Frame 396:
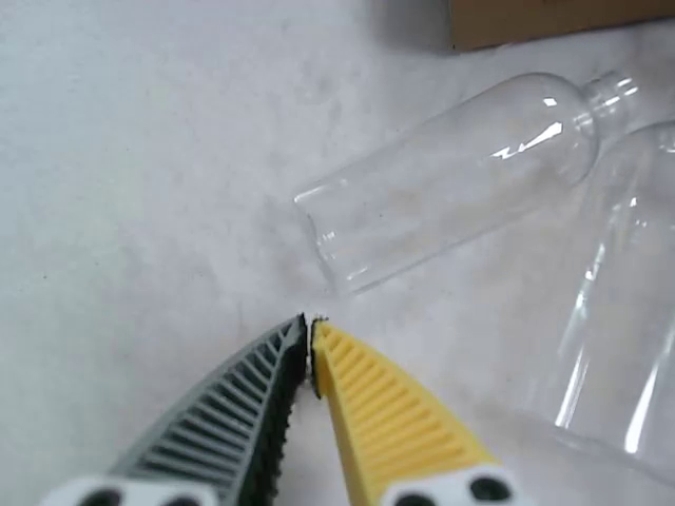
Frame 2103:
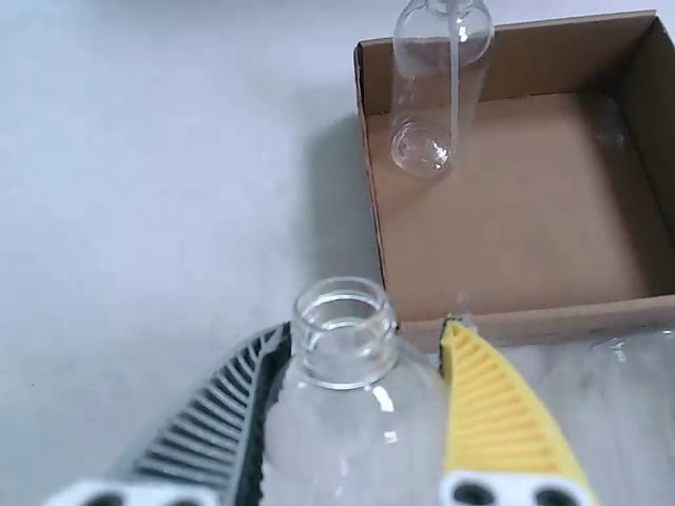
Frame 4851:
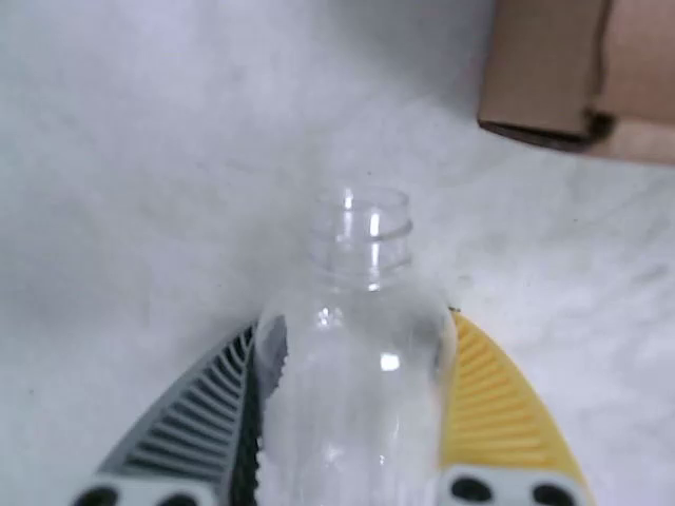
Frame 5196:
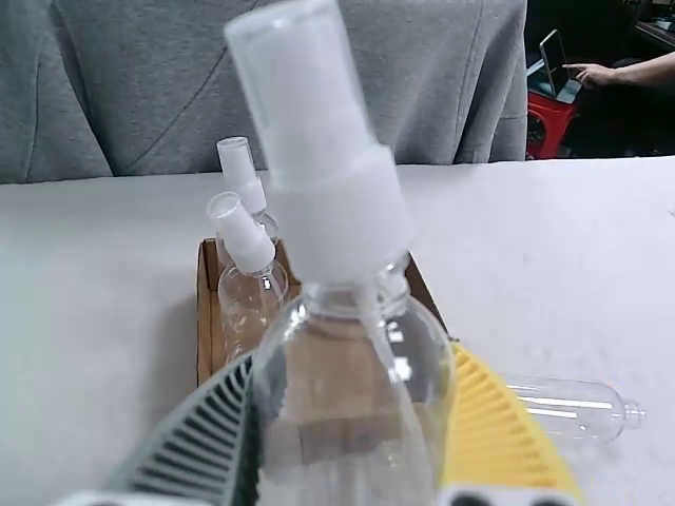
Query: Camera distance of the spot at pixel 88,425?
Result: Around 11.6 inches
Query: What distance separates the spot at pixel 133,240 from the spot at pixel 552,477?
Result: Around 16.5 inches
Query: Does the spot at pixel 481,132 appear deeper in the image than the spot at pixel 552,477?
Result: Yep
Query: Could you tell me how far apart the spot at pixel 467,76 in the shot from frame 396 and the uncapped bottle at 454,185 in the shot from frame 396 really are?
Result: Around 1.8 inches
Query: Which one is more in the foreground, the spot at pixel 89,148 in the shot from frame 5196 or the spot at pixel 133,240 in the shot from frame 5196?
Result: The spot at pixel 133,240 in the shot from frame 5196
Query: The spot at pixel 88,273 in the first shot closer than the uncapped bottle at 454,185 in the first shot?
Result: Nope
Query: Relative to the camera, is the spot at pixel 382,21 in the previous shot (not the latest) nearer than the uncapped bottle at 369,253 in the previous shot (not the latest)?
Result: Yep
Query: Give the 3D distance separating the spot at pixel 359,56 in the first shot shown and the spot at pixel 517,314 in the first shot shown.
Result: Around 5.0 inches
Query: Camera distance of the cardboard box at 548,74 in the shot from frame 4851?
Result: Around 2.8 inches
